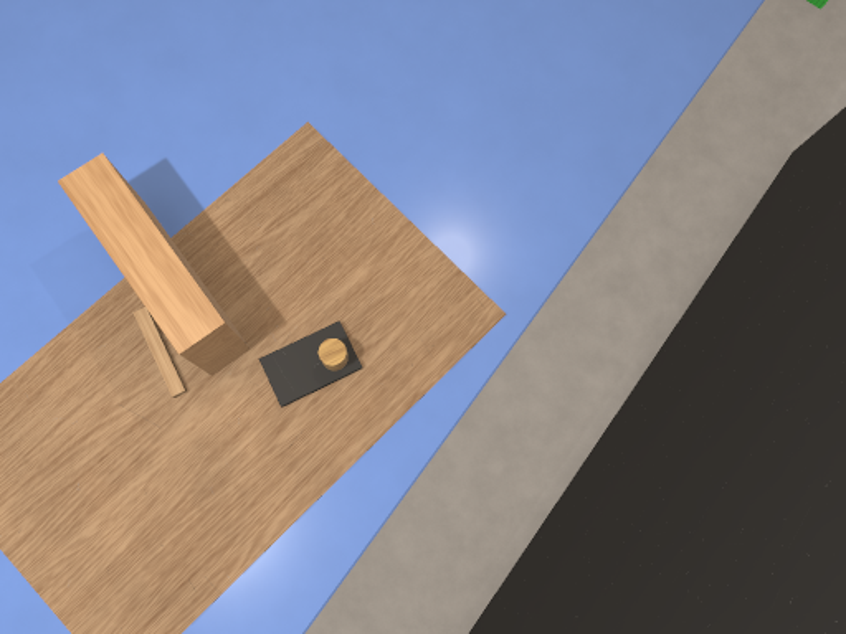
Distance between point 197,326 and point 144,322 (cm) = 12.5
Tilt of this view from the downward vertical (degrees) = 14
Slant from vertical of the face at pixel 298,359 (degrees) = 90
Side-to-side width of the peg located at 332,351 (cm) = 2.4
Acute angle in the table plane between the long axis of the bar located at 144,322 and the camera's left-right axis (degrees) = 62
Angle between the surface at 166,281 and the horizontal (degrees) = 0
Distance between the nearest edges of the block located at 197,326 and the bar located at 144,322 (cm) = 1.1
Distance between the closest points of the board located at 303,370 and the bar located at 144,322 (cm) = 6.9
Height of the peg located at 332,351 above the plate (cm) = 2.7
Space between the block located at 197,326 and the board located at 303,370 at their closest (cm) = 1.4
